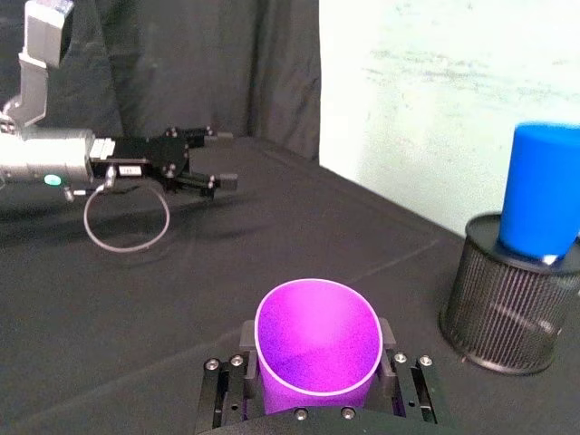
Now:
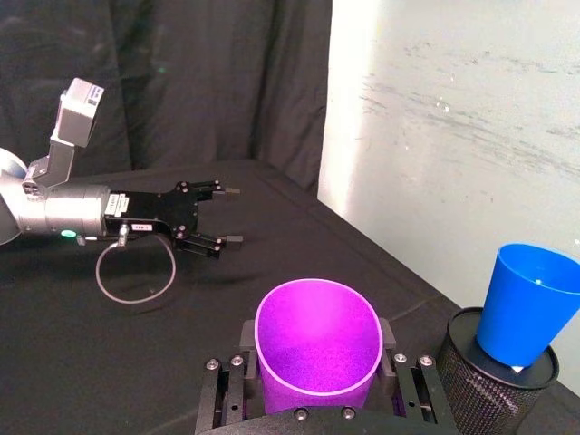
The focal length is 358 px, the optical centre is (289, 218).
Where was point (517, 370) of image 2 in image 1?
[549, 262]
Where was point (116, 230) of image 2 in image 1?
[103, 174]
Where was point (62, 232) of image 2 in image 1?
[45, 178]
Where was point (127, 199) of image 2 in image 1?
[113, 143]
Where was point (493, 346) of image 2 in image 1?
[519, 241]
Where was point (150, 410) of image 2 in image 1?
[146, 349]
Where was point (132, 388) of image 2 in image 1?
[126, 330]
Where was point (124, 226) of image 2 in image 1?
[111, 168]
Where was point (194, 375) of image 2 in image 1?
[193, 316]
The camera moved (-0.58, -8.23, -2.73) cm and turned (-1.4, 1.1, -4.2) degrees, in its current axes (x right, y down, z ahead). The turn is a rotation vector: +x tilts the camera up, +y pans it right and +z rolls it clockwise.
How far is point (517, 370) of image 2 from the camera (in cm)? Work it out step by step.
Match in image 1: (549, 262)
Lens distortion: small
Corrected for the turn = (549, 262) rotated by (1.4, -1.1, 4.2) degrees = (534, 271)
Parallax in y = 271 − 370 = -99 px
Pixels from centre = 271 − 218 = 53 px
Depth = (focal length × move down − pixels from centre × move ahead) ÷ parallax = (358 × (-8.23) − 53 × (-2.73)) ÷ (-99) = (-2946.34 − (-144.69)) ÷ (-99) = -2801.65 ÷ (-99) = 28.3 cm
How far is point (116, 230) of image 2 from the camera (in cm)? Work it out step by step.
Match in image 1: (103, 174)
Lens distortion: small
Corrected for the turn = (103, 174) rotated by (1.4, -1.1, 4.2) degrees = (98, 151)
Parallax in y = 151 − 230 = -79 px
Pixels from centre = 151 − 218 = -67 px
Depth = (focal length × move down − pixels from centre × move ahead) ÷ parallax = (358 × (-8.23) − (-67) × (-2.73)) ÷ (-79) = (-2946.34 − 182.91) ÷ (-79) = -3129.25 ÷ (-79) = 39.6 cm
